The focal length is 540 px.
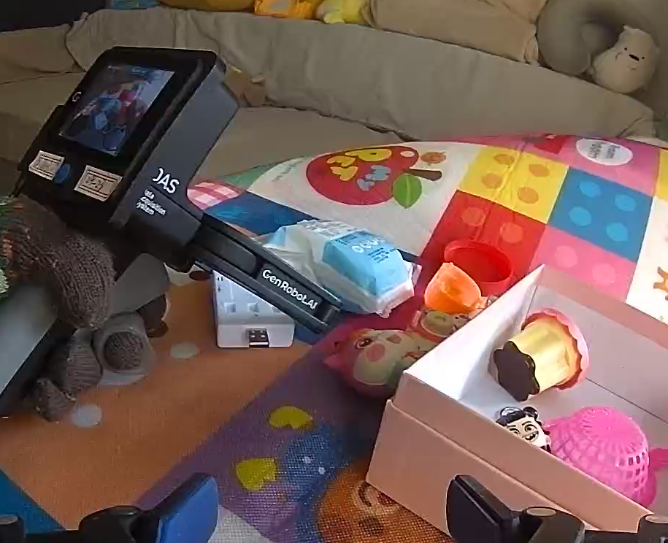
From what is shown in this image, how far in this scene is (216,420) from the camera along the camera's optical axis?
0.280m

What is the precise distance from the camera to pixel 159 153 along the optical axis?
0.715 feet

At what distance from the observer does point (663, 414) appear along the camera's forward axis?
329 mm

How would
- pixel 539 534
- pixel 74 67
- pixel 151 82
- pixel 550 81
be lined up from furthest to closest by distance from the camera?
pixel 74 67, pixel 550 81, pixel 151 82, pixel 539 534

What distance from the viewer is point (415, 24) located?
4.405 ft

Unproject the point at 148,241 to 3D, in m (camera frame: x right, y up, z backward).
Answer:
(-0.083, 0.015, -0.235)

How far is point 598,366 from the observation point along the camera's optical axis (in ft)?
1.171

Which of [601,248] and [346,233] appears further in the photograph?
[601,248]

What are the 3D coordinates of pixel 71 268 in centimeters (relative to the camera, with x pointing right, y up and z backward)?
(-11.1, 0.4, -21.2)

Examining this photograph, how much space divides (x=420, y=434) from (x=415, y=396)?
1.7cm

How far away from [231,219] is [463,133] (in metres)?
0.929

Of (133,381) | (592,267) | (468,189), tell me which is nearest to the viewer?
(133,381)

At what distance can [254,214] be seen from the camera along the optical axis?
0.547 m

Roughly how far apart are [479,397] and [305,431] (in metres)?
0.116

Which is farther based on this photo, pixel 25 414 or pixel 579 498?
pixel 25 414

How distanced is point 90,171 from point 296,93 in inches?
56.05

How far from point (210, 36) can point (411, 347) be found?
5.663ft

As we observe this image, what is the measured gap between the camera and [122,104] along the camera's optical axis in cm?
23.2

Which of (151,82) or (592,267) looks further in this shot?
(592,267)

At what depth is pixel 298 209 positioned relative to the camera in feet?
1.854

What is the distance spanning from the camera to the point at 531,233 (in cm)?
52.0

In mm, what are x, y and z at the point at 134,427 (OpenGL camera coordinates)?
(-105, -79, -264)

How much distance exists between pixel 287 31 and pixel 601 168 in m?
1.254
